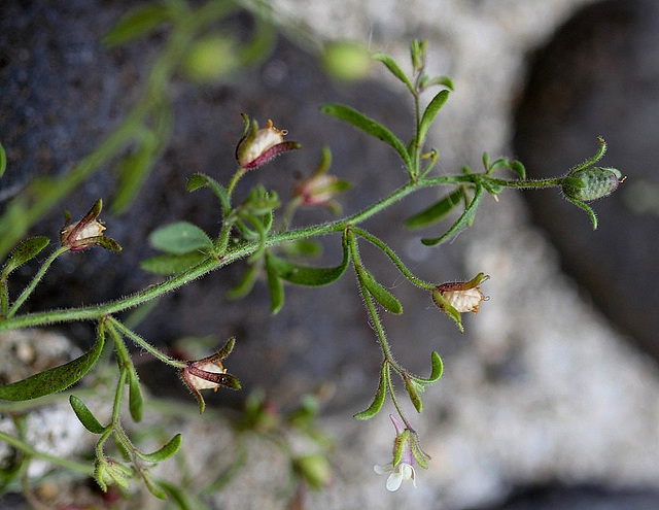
From where the picture was taken, the flower calyx seen at (x=209, y=374) is about 11 centimeters away.
Measured from the camera, the farther of the green seed capsule seen at (x=591, y=183) and the point at (x=203, y=96) is the point at (x=203, y=96).
From where the picture was taken, the leaf seen at (x=369, y=128) is about 12 centimeters away.
The distance from the camera to the small white flower seen at (x=396, y=474) is 11 centimeters.
The z-distance from the camera to the slender stem seen at (x=369, y=299) is 11 centimeters.
The camera sees the point at (x=201, y=119) at a depth of 16 centimeters.
